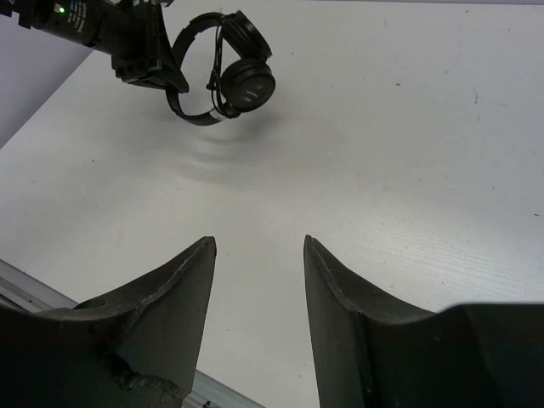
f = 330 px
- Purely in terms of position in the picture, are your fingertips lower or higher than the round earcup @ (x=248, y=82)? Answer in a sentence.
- The fingertips are lower in the picture.
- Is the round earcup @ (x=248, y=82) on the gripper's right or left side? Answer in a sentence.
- I'd say left.
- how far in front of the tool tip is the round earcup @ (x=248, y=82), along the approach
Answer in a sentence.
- The round earcup @ (x=248, y=82) is 0.300 m ahead.
